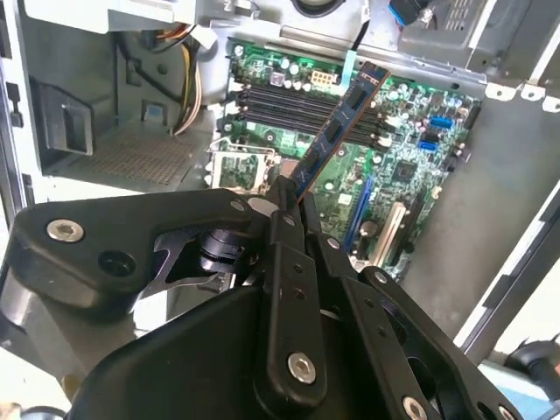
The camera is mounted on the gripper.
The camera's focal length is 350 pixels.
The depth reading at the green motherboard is 38 cm.
